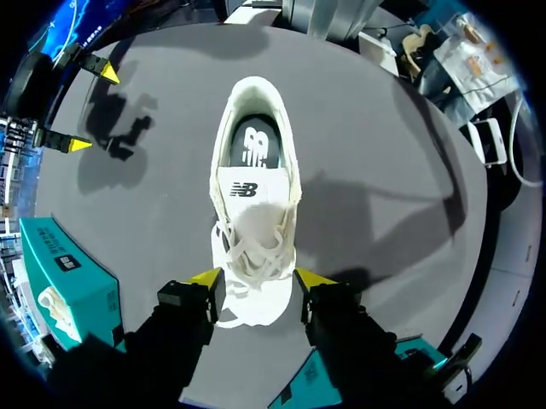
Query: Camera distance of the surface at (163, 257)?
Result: Around 24.7 centimeters.
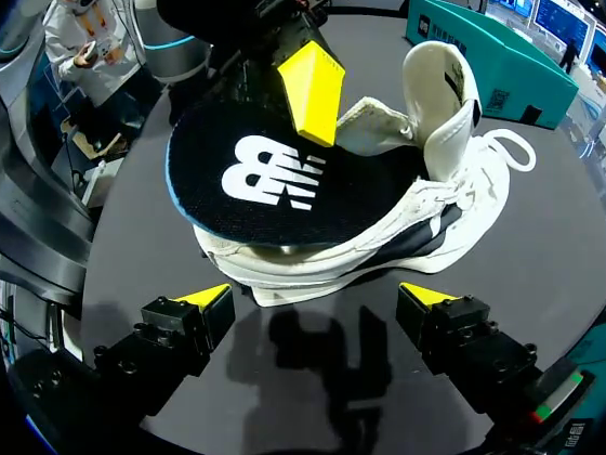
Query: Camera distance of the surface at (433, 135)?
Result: Around 7.7 centimeters.
